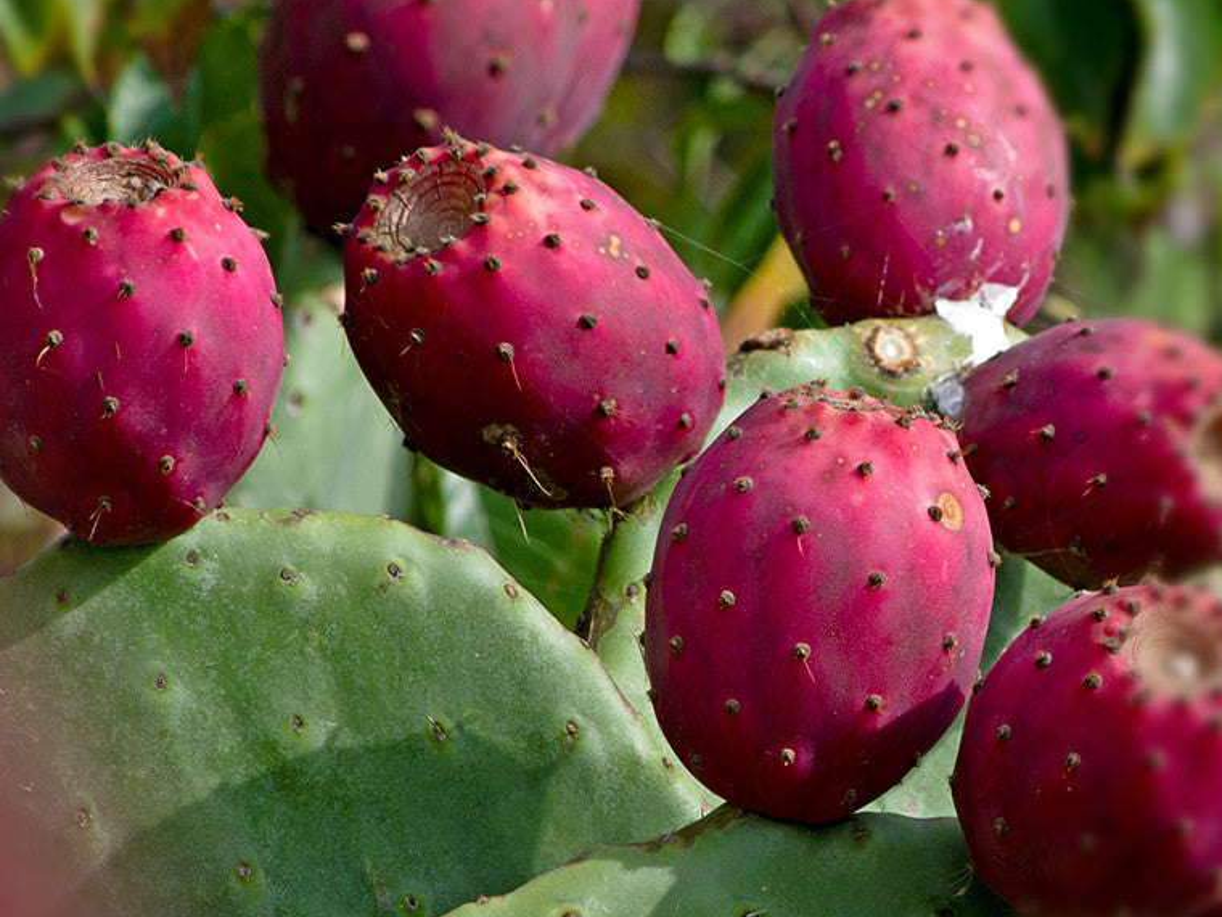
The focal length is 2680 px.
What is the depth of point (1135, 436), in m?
0.450
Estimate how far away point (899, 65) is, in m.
0.495
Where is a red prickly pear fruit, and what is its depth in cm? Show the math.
Position in the image: (817, 600)
Endpoints: (766, 813), (865, 394)
Apparent size = √((865 − 766)² + (813 − 394)²) = 431 px
Physical size ≈ 6.6 cm
Depth = focal length × physical size / apparent size = 2680 × 6.6 / 431 = 41.0 cm
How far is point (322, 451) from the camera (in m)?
0.531
